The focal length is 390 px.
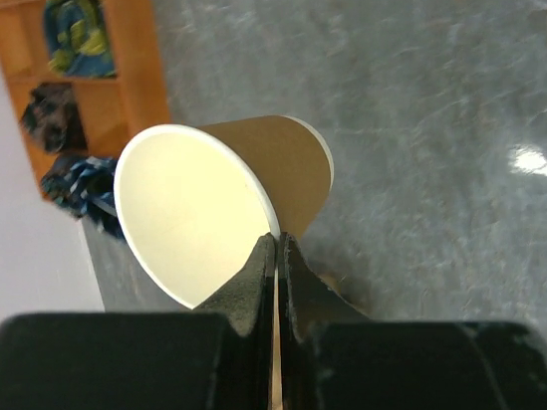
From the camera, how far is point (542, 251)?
25.6 centimetres

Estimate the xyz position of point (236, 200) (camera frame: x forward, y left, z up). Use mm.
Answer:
(211, 20, 3)

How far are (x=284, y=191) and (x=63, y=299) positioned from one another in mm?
641

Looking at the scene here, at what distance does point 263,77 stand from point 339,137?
0.282 ft

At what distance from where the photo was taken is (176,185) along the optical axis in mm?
198

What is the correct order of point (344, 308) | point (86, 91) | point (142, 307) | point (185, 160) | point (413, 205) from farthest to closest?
point (142, 307), point (86, 91), point (413, 205), point (185, 160), point (344, 308)

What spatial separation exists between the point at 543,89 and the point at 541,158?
0.140ft

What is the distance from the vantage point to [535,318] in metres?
0.28

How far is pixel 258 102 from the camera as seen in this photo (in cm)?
34.6

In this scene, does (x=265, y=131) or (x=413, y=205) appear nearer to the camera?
(x=265, y=131)

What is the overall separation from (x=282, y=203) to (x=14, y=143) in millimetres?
549

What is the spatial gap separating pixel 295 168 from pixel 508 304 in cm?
21.6

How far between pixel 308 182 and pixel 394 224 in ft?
0.52

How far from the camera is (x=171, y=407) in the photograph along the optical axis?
0.098ft

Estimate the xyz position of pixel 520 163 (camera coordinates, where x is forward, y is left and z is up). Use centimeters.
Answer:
(24.4, -15.9, 2.7)

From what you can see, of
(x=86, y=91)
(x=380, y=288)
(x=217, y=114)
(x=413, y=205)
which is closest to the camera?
(x=413, y=205)

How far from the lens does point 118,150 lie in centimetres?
47.2

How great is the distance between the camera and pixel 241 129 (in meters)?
0.17

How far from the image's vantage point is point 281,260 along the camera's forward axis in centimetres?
11.6

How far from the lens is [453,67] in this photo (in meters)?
0.24

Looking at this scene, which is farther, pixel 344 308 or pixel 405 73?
pixel 405 73

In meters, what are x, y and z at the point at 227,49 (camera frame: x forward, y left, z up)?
(0.345, 0.041, 0.139)

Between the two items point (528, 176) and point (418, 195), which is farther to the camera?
point (418, 195)
